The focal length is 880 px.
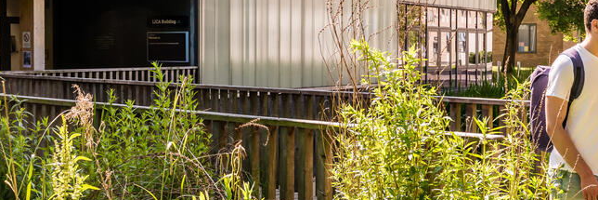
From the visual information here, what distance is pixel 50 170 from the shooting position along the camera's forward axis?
169 inches

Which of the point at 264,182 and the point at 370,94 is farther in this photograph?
the point at 264,182

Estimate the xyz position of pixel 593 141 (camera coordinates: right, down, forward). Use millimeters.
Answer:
(1314, 187, 3848)

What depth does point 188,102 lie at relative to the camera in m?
5.21

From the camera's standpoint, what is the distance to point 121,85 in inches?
414

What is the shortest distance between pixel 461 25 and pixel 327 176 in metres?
22.0

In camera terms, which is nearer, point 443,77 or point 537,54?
point 443,77

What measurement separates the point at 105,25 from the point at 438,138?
688 inches

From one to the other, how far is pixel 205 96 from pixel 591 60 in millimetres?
6695

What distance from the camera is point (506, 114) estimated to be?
11.8 ft

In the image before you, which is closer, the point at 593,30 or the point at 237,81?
the point at 593,30

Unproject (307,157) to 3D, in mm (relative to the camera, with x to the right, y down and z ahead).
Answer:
(50, 316, 4844)

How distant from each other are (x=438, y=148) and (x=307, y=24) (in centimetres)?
1723

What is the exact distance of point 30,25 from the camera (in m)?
15.7

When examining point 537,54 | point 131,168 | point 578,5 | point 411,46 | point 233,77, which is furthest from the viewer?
point 537,54

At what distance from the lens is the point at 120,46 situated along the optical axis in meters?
19.6

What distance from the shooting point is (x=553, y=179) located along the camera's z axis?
3084mm

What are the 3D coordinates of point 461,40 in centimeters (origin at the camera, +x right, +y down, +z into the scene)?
(483, -177, 2602)

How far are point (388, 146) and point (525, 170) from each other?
0.49m

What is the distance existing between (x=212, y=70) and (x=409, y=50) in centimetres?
1470

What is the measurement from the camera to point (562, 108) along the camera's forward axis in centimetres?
375

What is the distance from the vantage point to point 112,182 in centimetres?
463

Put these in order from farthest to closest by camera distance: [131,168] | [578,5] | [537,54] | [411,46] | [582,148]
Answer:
[537,54], [578,5], [131,168], [582,148], [411,46]
